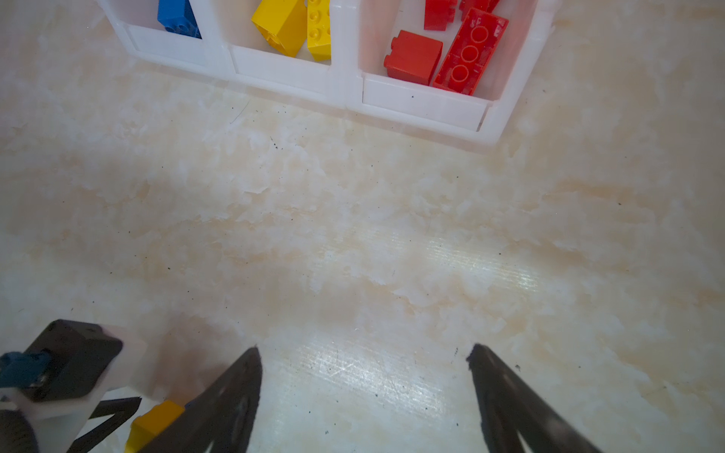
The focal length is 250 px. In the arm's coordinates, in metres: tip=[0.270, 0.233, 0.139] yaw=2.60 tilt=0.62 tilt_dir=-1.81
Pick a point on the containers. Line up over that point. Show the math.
Containers: at (424, 104)
Where the gripper would land: (393, 297)
Gap right in the picture ≈ 0.030 m
Gap up in the picture ≈ 0.137 m
Picture right, in the arm's axes = (cos(yaw), sin(yaw)) = (cos(2.60), sin(2.60)) = (-0.857, 0.516)
Picture up, in the arm's axes = (-sin(yaw), cos(yaw)) = (-0.516, -0.857)
Move = gap right × picture right + gap up × picture up = 0.030 × (-0.857, 0.516) + 0.137 × (-0.516, -0.857) = (-0.096, -0.102) m
Target = tip + move = (0.270, 0.233) + (-0.096, -0.102) = (0.174, 0.131) m
Length of the move = √((-0.096)² + (-0.102)²) = 0.140 m
Lined up to begin with (within 0.02 m)? 0.140 ≥ 0.02, so no
